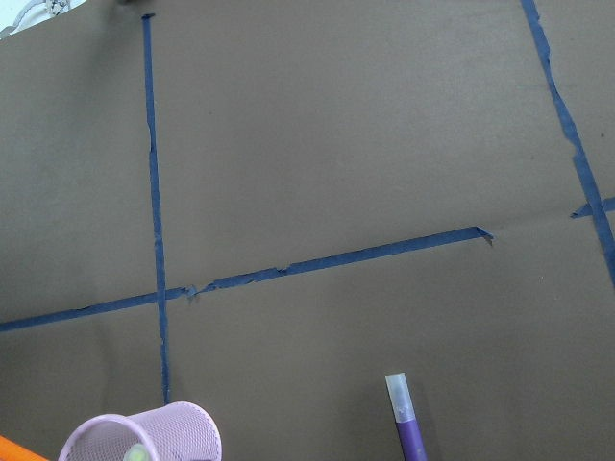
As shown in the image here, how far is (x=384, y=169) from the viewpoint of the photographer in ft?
1.34

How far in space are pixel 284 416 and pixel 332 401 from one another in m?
0.04

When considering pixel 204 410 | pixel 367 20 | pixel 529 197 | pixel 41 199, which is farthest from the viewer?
pixel 41 199

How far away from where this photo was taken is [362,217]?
40.4 centimetres

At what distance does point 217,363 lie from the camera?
41.4 cm

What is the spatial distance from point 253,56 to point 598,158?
34.4cm

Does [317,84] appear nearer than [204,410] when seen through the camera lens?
No

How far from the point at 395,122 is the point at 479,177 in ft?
0.30

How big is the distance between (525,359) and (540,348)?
14mm

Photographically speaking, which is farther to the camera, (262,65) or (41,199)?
(41,199)

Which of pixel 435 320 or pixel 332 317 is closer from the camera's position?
pixel 435 320

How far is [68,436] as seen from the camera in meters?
0.44

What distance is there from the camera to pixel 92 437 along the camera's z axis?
1.122 ft

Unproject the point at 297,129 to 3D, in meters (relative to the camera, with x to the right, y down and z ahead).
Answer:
(-0.011, -0.100, 0.444)

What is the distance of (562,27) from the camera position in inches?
15.30

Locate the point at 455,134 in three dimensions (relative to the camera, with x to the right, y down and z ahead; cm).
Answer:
(13.1, -8.4, 39.5)

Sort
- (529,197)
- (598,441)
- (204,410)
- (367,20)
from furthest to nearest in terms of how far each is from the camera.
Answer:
(367,20) → (204,410) → (529,197) → (598,441)

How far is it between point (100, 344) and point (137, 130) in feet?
0.78

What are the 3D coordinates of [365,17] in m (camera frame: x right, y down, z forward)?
(0.058, -0.214, 0.450)

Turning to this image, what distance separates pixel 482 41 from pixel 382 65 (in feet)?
0.30

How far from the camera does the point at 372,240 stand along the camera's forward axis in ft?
1.30

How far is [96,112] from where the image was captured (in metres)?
0.53

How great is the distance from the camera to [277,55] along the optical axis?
0.47 meters
